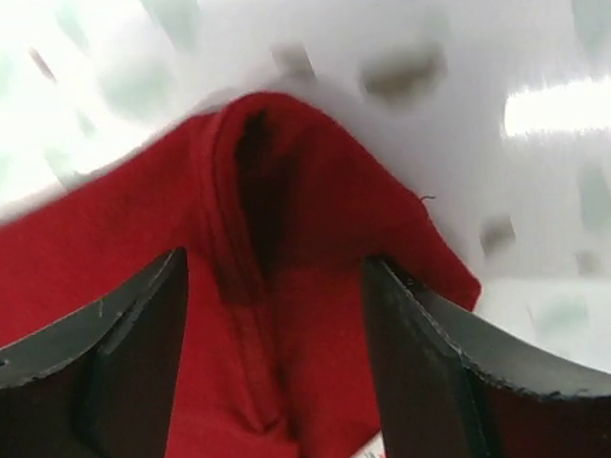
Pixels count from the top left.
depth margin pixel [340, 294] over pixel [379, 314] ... 1.1in
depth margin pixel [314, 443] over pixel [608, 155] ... 2.2in
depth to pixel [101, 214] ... 6.0in
